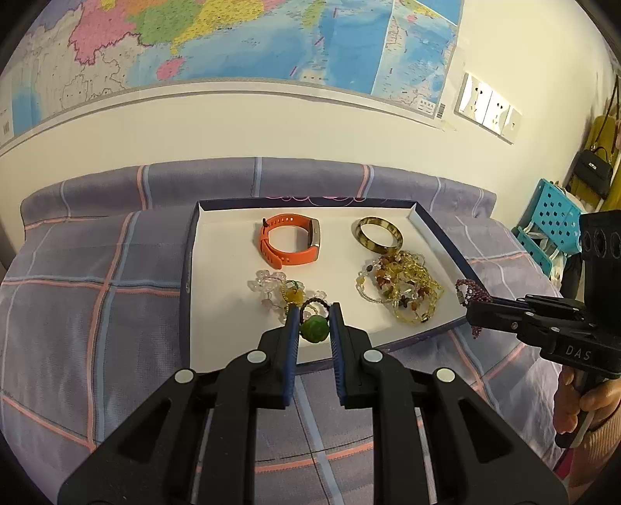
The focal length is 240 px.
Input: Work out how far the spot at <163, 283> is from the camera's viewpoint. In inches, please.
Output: 8 in.
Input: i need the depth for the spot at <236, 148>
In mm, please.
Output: 297 mm.
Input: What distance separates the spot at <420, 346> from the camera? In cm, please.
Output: 19 cm.
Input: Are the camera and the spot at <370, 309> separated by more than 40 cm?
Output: No.
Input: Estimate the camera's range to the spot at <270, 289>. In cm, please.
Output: 21 cm.
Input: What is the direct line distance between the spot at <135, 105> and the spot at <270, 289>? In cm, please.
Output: 30 cm.
